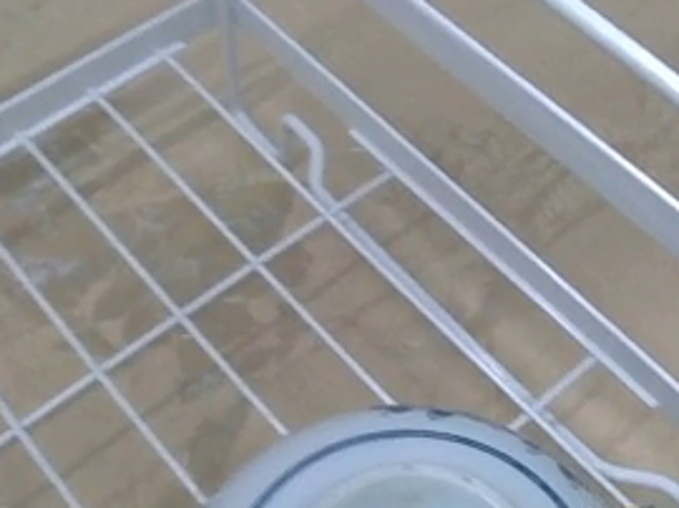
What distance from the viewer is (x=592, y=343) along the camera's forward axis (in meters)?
0.26

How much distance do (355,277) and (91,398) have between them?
0.10 meters

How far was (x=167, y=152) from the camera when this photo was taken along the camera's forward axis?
1.201 ft

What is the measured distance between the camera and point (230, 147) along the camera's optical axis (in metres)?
0.37

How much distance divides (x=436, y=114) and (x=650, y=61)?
189mm

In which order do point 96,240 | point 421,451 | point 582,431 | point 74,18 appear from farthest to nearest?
point 74,18, point 96,240, point 582,431, point 421,451

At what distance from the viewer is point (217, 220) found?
33.4 centimetres

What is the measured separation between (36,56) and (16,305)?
0.377ft

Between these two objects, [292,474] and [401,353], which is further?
[401,353]

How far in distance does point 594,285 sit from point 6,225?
0.668 feet

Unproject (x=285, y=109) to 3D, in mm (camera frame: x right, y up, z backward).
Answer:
(-20, 53, -377)

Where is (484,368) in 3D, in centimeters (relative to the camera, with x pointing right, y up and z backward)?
(4.5, -3.6, -30.3)

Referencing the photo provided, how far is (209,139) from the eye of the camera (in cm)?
36.9

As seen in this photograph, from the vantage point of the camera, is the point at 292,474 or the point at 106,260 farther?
the point at 106,260

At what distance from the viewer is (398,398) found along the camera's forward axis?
30.5cm

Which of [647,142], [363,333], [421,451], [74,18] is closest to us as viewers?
[421,451]

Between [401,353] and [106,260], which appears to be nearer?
[401,353]

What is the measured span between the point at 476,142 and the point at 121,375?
0.15 meters

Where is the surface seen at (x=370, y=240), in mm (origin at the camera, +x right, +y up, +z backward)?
(11, 4, -338)

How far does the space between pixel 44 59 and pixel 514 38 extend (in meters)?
0.18

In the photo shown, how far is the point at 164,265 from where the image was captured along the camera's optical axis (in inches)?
13.23

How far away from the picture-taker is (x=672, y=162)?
1.184ft

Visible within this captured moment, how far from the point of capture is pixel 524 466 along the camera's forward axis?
19.8 cm
